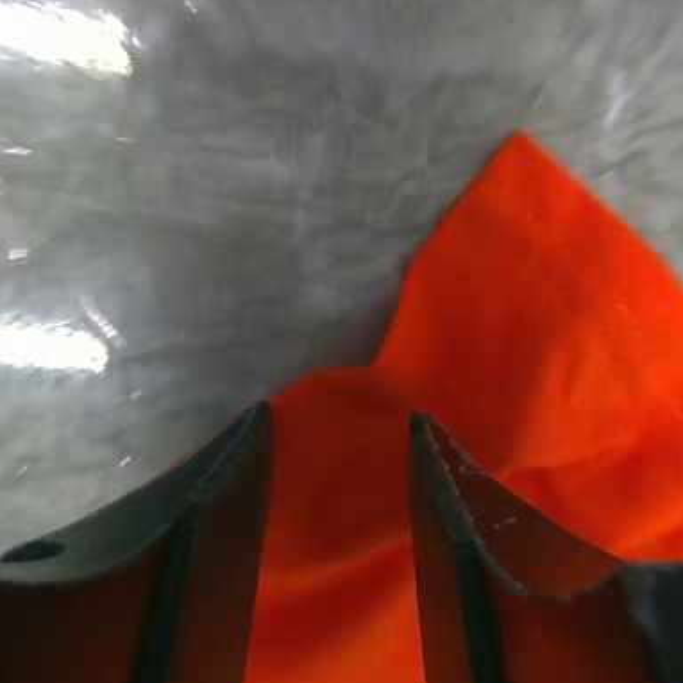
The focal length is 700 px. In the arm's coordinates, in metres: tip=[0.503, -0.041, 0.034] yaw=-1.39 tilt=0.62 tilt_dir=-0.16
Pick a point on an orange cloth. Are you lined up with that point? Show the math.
Orange cloth: pixel (546, 333)
Going straight down, the gripper lands at: (336, 419)
Error right in the picture ≈ 0.044 m
Error up in the picture ≈ 0.019 m
Picture right, in the arm's axes = (cos(yaw), sin(yaw)) = (cos(-1.39), sin(-1.39)) = (0.180, -0.984)
Picture up, in the arm's axes = (-sin(yaw), cos(yaw)) = (0.984, 0.180)
Move = error right × picture right + error up × picture up = 0.044 × (0.180, -0.984) + 0.019 × (0.984, 0.180) = (0.027, -0.040) m
Target = tip + move = (0.503, -0.041) + (0.027, -0.040) = (0.530, -0.081) m
Distance to move = √(0.027² + (-0.040)²) = 0.048 m
Lined up (within 0.02 m)? 0.048 ≥ 0.02, so no
